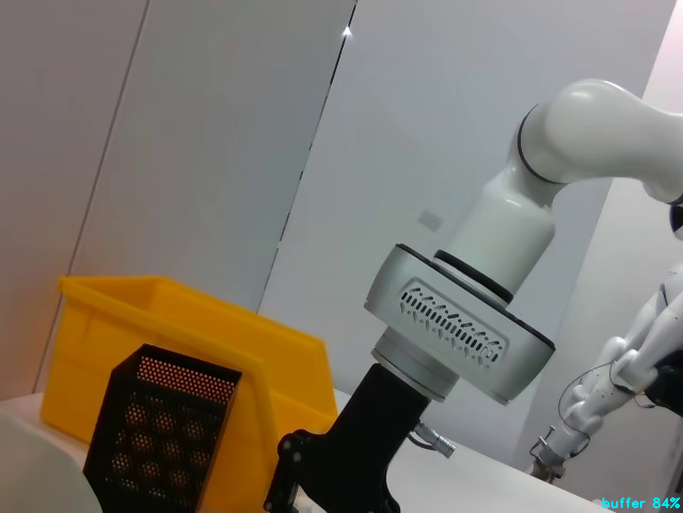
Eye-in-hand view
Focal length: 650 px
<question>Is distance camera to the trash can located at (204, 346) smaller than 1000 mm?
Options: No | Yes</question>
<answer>Yes</answer>
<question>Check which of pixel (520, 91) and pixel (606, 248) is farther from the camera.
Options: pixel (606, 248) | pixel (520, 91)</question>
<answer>pixel (606, 248)</answer>
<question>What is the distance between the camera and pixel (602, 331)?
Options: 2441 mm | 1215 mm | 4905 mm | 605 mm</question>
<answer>2441 mm</answer>
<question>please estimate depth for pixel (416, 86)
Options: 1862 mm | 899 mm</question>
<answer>899 mm</answer>
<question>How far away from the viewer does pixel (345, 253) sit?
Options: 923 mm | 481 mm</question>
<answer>923 mm</answer>
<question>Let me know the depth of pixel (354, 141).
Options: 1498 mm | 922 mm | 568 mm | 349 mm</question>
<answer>922 mm</answer>
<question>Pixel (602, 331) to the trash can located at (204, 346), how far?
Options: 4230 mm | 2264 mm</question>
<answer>2264 mm</answer>
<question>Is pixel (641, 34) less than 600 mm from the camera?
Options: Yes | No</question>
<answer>No</answer>
